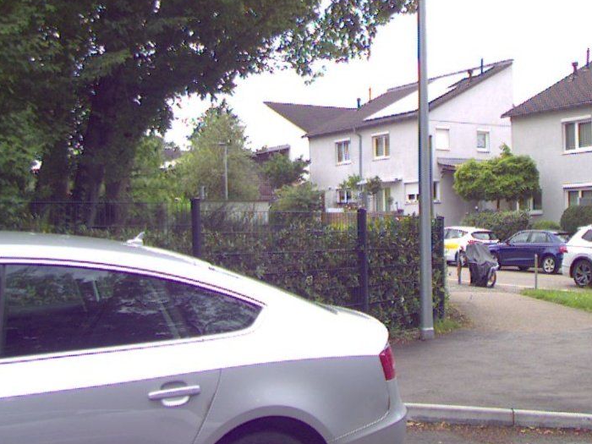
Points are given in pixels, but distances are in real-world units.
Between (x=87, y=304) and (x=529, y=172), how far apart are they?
109 ft

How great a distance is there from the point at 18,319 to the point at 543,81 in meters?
39.0

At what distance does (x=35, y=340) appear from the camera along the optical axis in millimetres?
4465

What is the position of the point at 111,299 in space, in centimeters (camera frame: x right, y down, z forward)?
(-99, 40, 442)

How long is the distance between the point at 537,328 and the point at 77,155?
609 centimetres

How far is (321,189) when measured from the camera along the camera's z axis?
51.5 meters

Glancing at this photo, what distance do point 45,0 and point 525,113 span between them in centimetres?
3320

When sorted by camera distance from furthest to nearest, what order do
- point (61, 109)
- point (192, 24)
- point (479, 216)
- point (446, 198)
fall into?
point (446, 198) > point (479, 216) > point (192, 24) > point (61, 109)

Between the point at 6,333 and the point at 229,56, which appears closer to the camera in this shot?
the point at 6,333

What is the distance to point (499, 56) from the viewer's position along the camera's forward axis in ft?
157

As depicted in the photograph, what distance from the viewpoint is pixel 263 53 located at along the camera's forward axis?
9545 mm

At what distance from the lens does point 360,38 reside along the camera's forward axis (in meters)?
14.4

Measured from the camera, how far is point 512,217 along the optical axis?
33.4m

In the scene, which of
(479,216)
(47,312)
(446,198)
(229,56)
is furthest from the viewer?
(446,198)

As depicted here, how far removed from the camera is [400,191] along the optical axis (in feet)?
149

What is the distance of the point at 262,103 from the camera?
70.1 meters

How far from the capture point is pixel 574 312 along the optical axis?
43.2ft

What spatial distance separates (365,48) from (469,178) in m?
22.0

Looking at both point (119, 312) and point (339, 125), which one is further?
point (339, 125)

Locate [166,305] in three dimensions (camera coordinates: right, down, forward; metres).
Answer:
(-0.52, 0.32, 3.31)

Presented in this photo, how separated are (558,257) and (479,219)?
12461 millimetres

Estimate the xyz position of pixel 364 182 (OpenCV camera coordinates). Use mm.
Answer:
(3528, -1995, 43041)

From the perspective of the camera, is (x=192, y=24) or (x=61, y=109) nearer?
(x=61, y=109)
